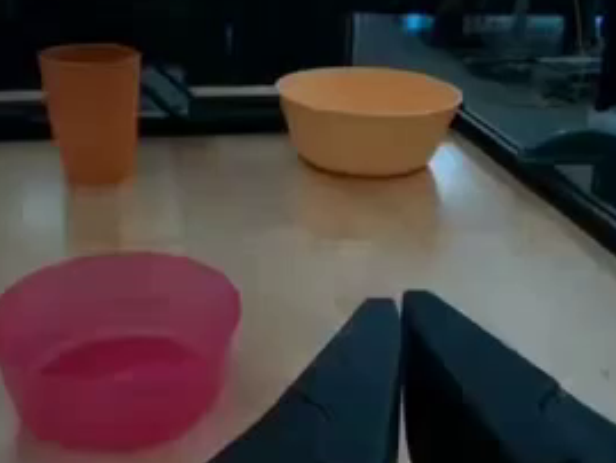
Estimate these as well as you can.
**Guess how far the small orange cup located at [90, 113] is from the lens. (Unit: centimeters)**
58.6 centimeters.

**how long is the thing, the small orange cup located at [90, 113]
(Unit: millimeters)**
118 millimeters.

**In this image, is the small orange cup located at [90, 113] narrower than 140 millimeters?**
Yep.

